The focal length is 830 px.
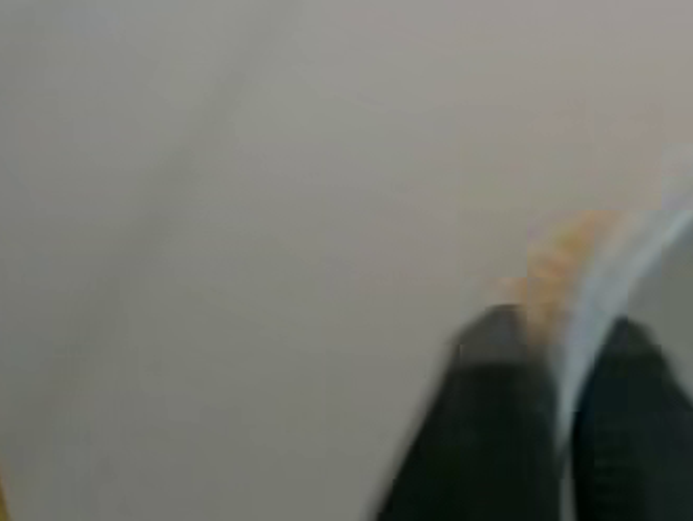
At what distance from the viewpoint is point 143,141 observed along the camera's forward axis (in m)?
0.17

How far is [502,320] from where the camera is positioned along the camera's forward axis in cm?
8.1

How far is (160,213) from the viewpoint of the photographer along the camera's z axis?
16.7 cm

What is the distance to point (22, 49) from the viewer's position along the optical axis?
17.0cm

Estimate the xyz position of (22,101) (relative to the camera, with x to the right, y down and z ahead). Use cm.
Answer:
(-6.3, -3.1, 16.9)

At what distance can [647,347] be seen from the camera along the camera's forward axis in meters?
0.07

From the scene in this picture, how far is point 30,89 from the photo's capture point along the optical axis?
0.17 m

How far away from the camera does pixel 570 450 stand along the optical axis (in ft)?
0.23

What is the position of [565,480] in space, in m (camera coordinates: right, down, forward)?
(0.019, 0.019, 0.069)

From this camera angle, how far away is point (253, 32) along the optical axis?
0.552 ft

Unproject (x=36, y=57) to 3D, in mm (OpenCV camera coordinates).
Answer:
(-60, -40, 170)

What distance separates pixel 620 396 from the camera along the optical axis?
69 millimetres
